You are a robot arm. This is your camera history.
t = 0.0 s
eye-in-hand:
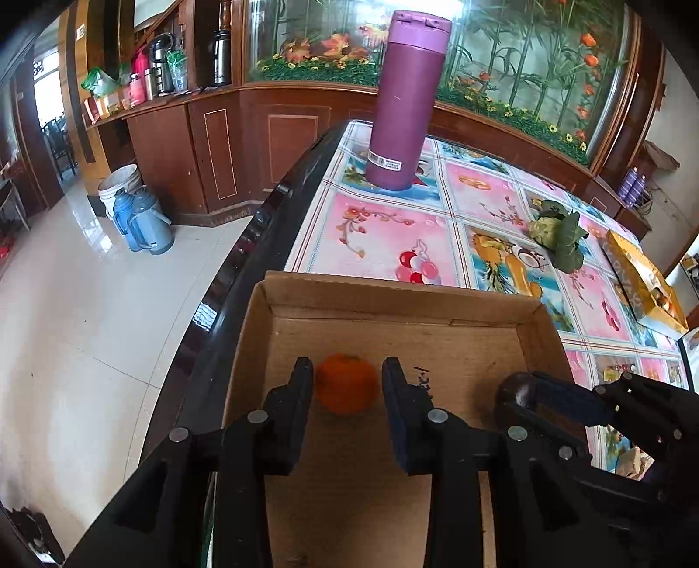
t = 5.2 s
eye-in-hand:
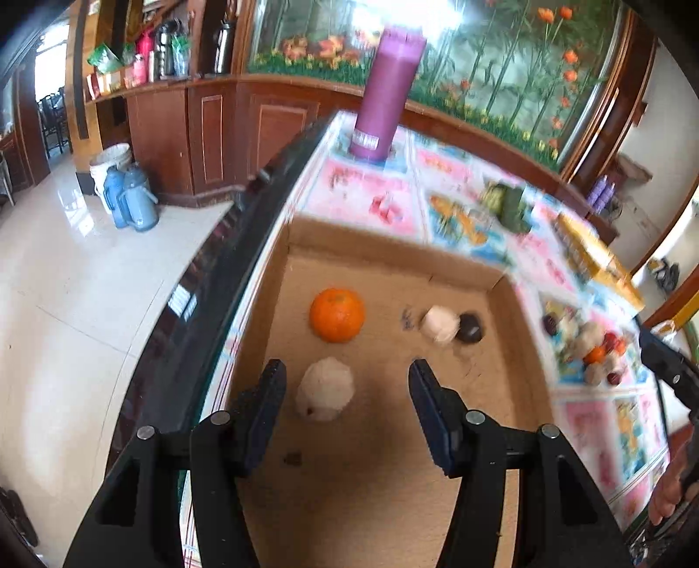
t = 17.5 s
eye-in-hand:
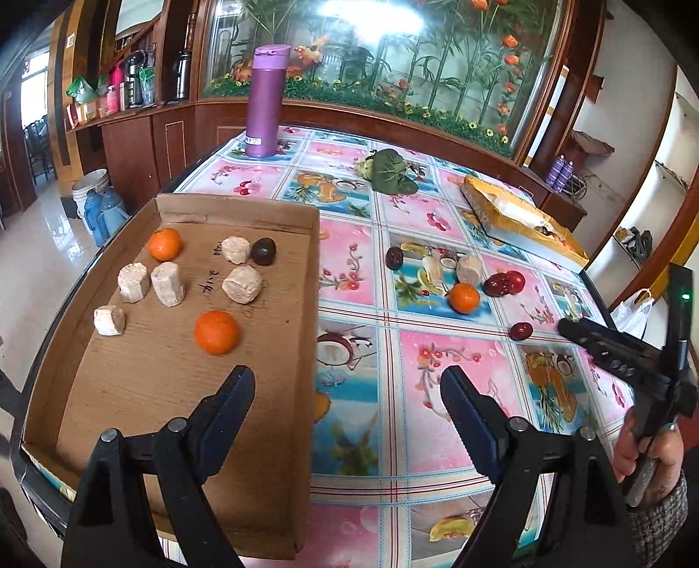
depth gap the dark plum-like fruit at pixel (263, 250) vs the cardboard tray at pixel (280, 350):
4.3 centimetres
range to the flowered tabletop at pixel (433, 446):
17.0 centimetres
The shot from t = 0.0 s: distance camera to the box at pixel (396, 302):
16.5 centimetres
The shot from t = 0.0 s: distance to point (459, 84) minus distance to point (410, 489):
69.5 centimetres
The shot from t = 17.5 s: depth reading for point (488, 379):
21.9 centimetres
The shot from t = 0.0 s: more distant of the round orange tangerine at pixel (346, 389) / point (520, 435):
the round orange tangerine at pixel (346, 389)
